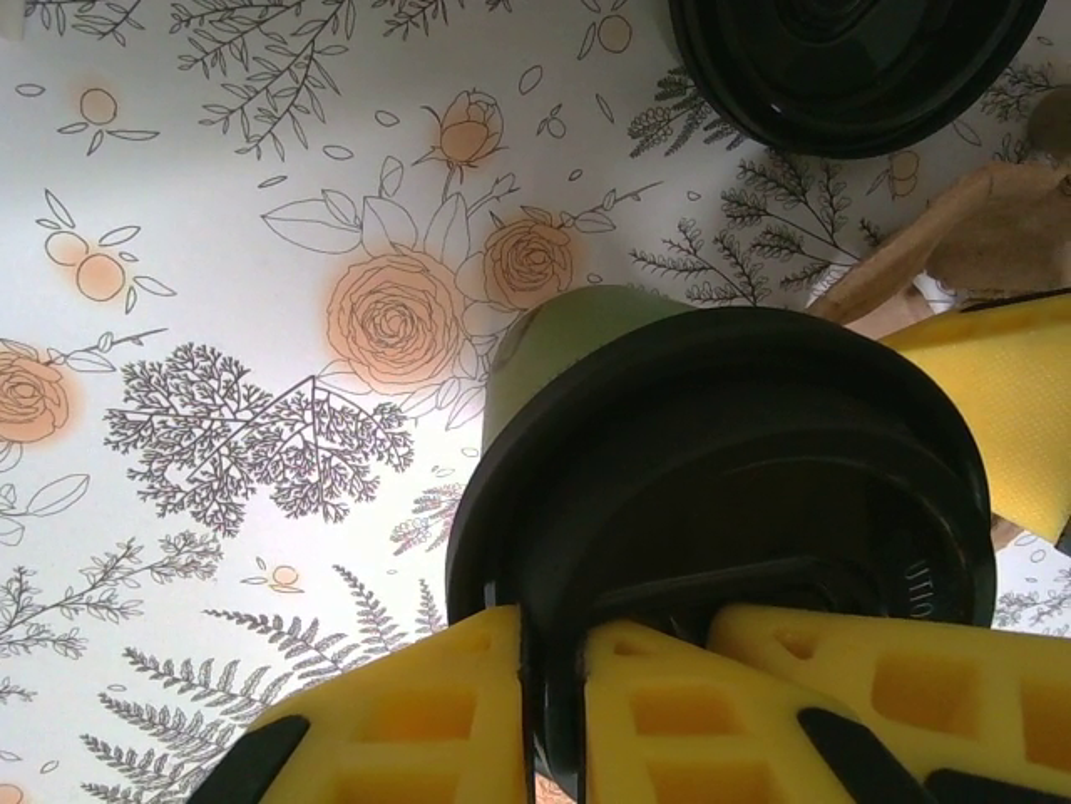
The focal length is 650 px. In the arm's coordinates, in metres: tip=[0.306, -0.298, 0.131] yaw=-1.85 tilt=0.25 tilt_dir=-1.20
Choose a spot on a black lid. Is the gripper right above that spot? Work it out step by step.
Black lid: pixel (842, 79)
Where the gripper would land: (553, 641)
Offset right in the image: about 0.101 m
Offset up in the image: about 0.090 m
Image right, in the arm's axes = (cos(yaw), sin(yaw)) = (cos(-1.85), sin(-1.85)) = (-0.276, -0.961)
Image up, in the arm's axes = (-sin(yaw), cos(yaw)) = (0.961, -0.276)
Move = offset right * image right + offset up * image up = 0.101 * (-0.276, -0.961) + 0.090 * (0.961, -0.276) = (0.059, -0.122) m
Target = tip + move = (0.306, -0.298) + (0.059, -0.122) = (0.365, -0.420) m
Length of the move = sqrt(0.059^2 + (-0.122)^2) = 0.136 m
Lined up (within 0.02 m)? 0.136 >= 0.02, so no
